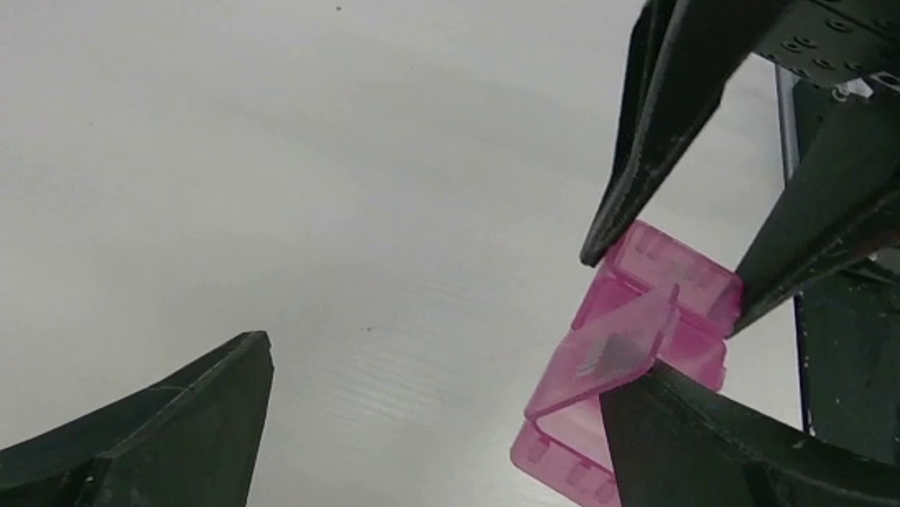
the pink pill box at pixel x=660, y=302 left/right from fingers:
4.9 cm to the right.
